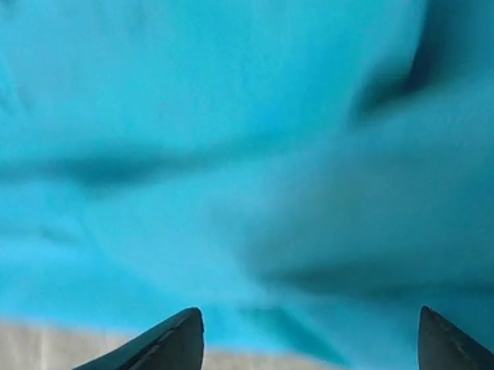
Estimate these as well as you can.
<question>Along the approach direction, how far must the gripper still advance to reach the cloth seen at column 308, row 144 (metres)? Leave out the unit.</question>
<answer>0.050</answer>
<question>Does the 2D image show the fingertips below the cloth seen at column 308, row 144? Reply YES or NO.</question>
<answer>YES</answer>
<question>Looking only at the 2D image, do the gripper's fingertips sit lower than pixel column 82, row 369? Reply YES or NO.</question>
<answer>NO</answer>
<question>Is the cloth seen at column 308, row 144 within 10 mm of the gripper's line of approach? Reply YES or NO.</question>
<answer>NO</answer>
